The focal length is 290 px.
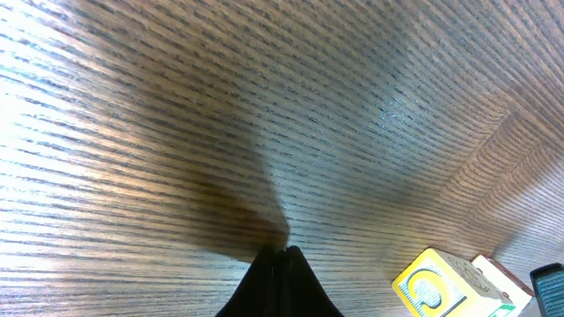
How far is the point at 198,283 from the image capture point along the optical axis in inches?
3.69

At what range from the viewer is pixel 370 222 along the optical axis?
110 mm

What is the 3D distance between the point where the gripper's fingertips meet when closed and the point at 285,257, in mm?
10

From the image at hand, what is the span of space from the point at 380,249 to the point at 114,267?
10.1 centimetres

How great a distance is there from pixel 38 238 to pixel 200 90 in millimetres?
51

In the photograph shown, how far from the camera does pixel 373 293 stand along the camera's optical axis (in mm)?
147

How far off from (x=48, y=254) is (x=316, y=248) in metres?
0.080

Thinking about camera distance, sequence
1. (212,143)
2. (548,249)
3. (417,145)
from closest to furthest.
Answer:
(212,143) < (417,145) < (548,249)

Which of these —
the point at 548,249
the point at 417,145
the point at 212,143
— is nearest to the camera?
the point at 212,143

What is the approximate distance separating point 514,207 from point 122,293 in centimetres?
18.7

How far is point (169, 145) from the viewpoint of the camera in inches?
2.54

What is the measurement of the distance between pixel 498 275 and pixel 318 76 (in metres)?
0.170

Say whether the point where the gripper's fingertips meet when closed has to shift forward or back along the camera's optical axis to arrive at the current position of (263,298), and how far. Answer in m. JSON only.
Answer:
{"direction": "back", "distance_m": 0.033}

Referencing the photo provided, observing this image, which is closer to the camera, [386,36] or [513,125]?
[386,36]

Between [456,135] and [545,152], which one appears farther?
[545,152]

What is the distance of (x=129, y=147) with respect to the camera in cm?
6.1

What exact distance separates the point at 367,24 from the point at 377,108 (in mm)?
24

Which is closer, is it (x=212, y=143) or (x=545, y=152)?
(x=212, y=143)

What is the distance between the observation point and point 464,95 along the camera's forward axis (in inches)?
3.59

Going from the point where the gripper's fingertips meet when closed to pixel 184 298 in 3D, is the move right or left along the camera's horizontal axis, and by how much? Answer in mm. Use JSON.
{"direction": "left", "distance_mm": 32}

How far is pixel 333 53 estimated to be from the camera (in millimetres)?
67

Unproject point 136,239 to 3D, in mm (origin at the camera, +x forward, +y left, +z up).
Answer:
(75, 39, -21)

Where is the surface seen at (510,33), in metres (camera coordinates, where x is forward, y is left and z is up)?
(0.083, -0.067, 0.037)

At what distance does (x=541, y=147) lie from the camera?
0.129 m

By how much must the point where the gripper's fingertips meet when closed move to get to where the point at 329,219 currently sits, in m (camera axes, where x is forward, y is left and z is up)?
(0.005, -0.017, 0.013)

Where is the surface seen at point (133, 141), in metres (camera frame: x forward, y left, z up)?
(0.061, 0.032, 0.004)

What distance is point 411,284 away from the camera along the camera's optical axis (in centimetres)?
13.9
